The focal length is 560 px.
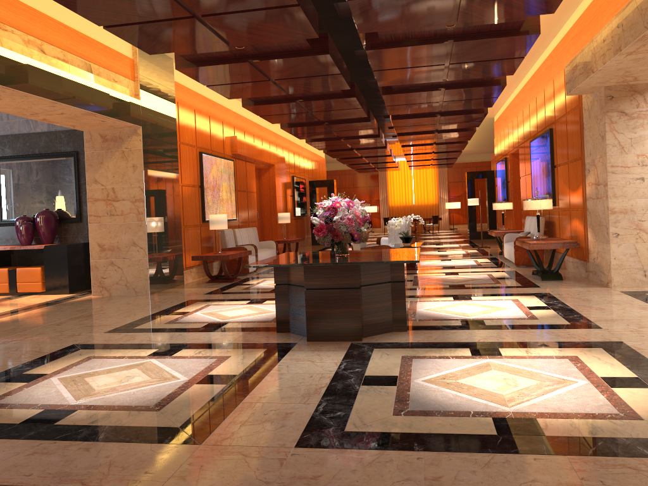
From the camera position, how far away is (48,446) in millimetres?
3027

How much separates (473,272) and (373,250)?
4491 millimetres

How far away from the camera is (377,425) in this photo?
3.11m

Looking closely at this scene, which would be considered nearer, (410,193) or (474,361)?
(474,361)

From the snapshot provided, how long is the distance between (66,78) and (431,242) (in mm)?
15147

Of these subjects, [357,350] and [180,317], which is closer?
[357,350]

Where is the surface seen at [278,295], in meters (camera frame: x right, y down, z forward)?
(-0.46, 0.76, 5.69)

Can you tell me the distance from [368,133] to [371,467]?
42.4 feet

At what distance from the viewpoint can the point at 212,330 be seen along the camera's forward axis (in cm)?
600

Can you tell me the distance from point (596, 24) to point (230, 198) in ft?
27.3

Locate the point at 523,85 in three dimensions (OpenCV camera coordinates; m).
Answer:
(4.75, -3.21, 13.35)

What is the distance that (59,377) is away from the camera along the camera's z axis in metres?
4.40

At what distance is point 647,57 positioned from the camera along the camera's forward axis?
6.15m

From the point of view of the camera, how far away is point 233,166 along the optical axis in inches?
527

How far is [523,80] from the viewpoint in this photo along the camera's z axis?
13399 mm

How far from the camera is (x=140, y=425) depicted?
3274 mm

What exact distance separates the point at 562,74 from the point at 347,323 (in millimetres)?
6721

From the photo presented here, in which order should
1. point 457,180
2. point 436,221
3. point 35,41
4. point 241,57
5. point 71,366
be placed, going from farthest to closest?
point 457,180
point 436,221
point 241,57
point 35,41
point 71,366

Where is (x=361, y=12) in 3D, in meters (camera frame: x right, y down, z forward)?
(0.40, -2.18, 5.90)

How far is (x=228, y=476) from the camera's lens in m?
2.58

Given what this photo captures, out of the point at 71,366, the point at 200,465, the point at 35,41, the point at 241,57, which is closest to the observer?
the point at 200,465

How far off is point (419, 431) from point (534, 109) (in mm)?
10446

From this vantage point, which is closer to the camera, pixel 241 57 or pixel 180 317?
pixel 180 317
